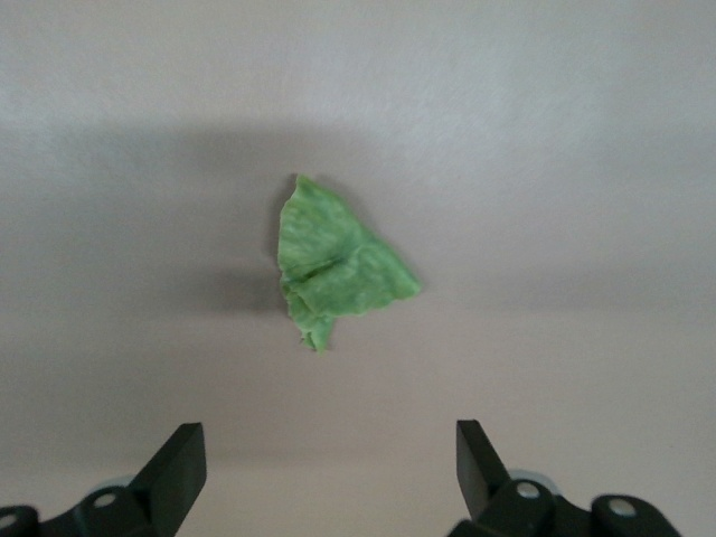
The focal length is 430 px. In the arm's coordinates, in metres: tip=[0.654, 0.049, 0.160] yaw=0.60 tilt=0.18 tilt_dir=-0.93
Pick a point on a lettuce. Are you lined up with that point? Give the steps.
Lettuce: pixel (336, 263)
Where the gripper would land: (341, 294)
Offset right in the picture ≈ -0.003 m
Offset up in the picture ≈ 0.022 m
Picture right, in the arm's axes = (cos(yaw), sin(yaw)) = (cos(0.60), sin(0.60)) = (0.825, 0.565)
Picture up, in the arm's axes = (-sin(yaw), cos(yaw)) = (-0.565, 0.825)
Move = offset right × picture right + offset up × picture up = -0.003 × (0.825, 0.565) + 0.022 × (-0.565, 0.825) = (-0.015, 0.016) m
New position = tip + move = (0.654, 0.049) + (-0.015, 0.016) = (0.639, 0.065) m
Distance to move = √((-0.015)² + 0.016²) = 0.022 m
Lined up (within 0.02 m)? 0.022 ≥ 0.02, so no
